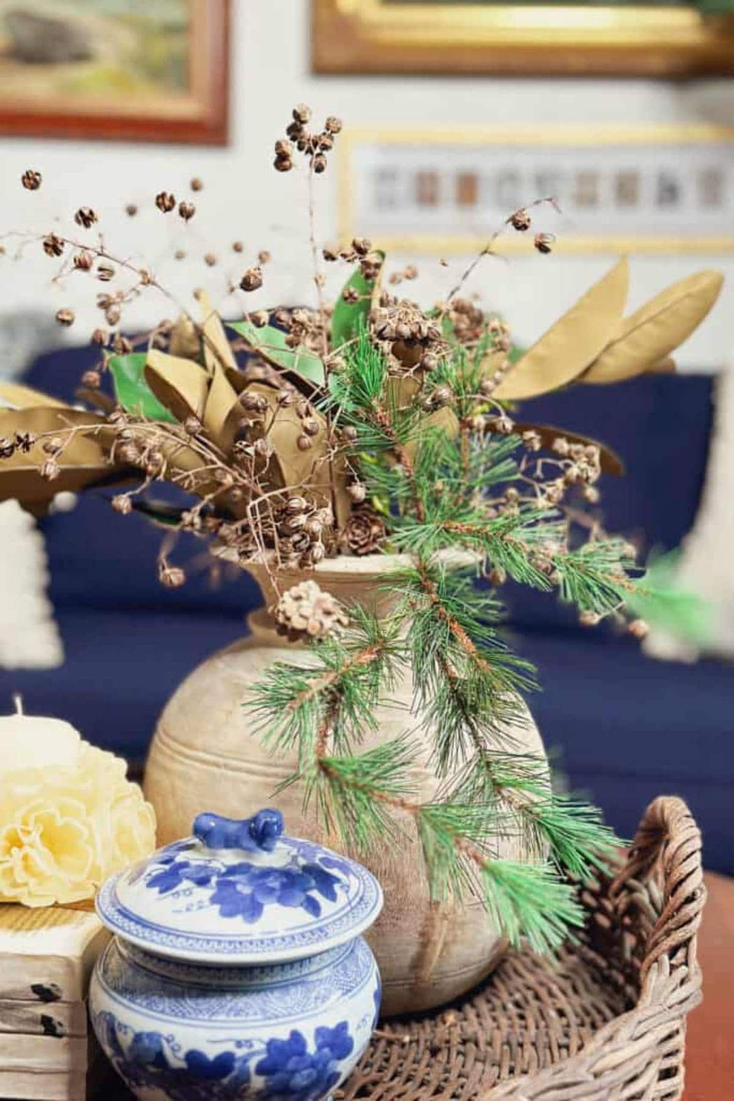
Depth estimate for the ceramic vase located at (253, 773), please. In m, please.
about 1.228 meters
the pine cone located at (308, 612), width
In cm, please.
about 4.2 centimeters
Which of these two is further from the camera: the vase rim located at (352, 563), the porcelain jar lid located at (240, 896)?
the vase rim
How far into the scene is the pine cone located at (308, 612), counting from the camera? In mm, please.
about 1063 millimeters
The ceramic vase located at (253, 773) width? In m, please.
about 0.267 meters
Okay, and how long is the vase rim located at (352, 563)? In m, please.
about 0.176 meters
